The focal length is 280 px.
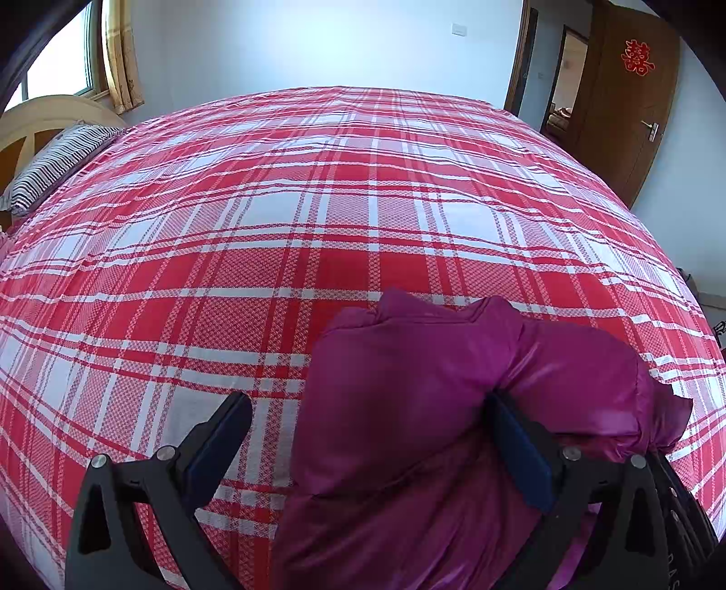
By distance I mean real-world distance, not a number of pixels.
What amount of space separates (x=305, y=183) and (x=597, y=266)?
28.1cm

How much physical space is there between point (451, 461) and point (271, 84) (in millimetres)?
2022

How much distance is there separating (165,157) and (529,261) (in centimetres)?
52.9

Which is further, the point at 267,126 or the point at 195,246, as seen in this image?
the point at 267,126

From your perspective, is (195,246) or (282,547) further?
(195,246)

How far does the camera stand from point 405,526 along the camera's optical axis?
0.254 ft

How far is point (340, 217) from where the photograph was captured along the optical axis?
19.7 centimetres

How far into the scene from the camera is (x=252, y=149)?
0.969ft

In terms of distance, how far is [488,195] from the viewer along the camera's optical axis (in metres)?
0.24

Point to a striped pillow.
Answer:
[55, 167]

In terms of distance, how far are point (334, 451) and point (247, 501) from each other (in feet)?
0.15

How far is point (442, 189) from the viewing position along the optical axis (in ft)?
0.77

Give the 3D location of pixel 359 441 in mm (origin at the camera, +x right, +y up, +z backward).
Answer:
(-2, -45, -90)

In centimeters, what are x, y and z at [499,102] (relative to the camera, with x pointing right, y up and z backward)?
(95.6, 150.3, -140.2)

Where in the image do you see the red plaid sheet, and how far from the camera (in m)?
(272, 226), 0.189 m

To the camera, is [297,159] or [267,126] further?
[267,126]

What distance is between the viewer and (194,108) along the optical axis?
703 mm

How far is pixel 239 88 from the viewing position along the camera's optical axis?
1239 millimetres

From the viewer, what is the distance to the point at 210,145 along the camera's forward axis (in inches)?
13.05
